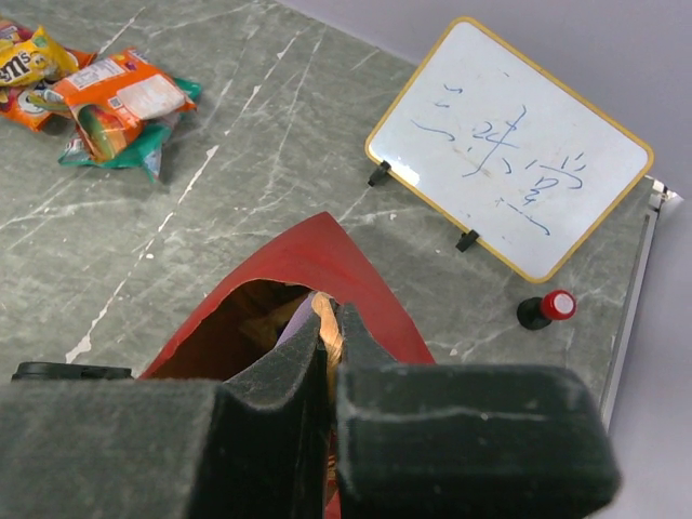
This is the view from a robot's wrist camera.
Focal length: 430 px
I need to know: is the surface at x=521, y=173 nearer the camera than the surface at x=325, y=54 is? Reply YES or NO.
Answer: YES.
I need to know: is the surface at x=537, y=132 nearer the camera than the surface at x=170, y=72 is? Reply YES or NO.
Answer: YES.
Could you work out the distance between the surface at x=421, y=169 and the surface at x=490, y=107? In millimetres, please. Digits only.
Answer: 113
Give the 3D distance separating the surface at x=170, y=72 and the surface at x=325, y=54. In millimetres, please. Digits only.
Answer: 231
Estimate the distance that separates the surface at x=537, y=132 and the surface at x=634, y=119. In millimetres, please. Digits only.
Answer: 180
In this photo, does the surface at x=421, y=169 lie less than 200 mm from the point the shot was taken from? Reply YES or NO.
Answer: NO.
